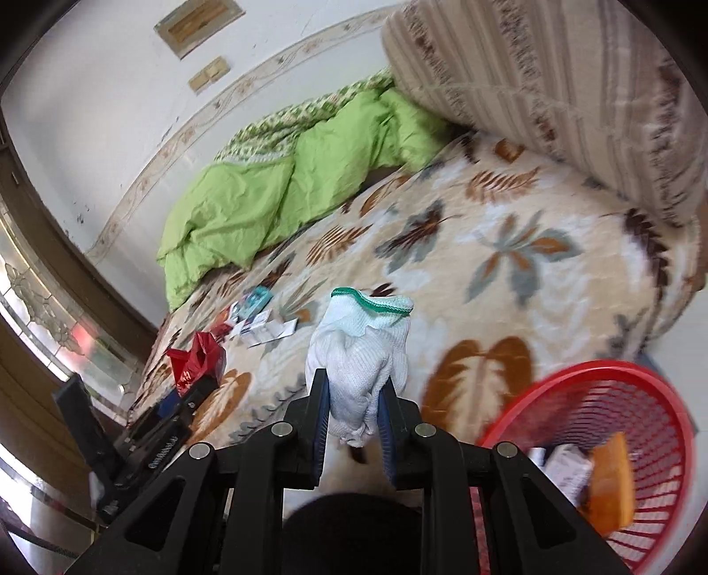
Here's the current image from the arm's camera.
Depth check: is the spot at (480,428) in front of the spot at (217,104) from the camera's point of view?
yes
Is the spot at (469,418) or is the spot at (255,328) the farther one from the camera?
spot at (255,328)
Checking: how far is the spot at (469,418) from the spot at (255,328), in meters? Digits only.
0.351
Which of the spot at (509,370) and the spot at (267,258) is at the greater distance from the camera?
spot at (267,258)
What's the camera's distance to the spot at (522,116), in meters? Digits only.
0.321
How far do you reckon the spot at (267,258) is from the spot at (217,104), in meters? Digits only.
0.717
